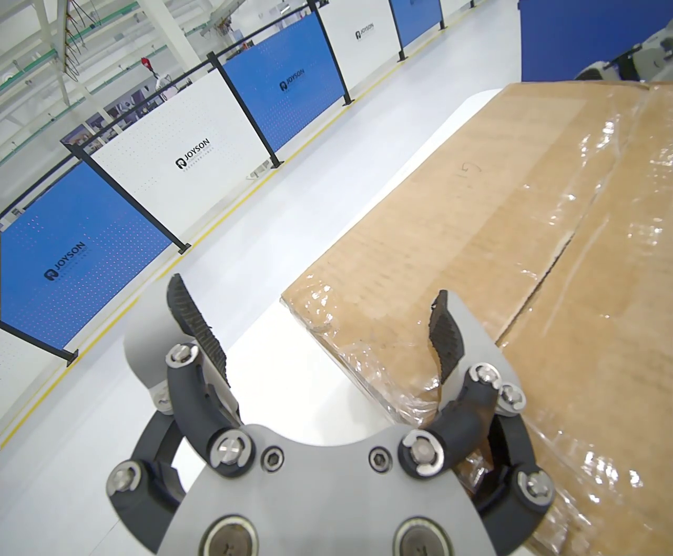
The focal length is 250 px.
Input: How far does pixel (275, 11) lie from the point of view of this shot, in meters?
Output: 5.720
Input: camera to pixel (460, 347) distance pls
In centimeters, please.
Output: 8.4
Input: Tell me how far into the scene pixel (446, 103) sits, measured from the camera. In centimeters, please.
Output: 226.6
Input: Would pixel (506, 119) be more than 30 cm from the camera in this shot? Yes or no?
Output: No
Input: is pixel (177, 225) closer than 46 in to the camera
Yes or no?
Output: No
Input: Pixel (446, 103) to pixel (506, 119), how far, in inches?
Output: 109.8
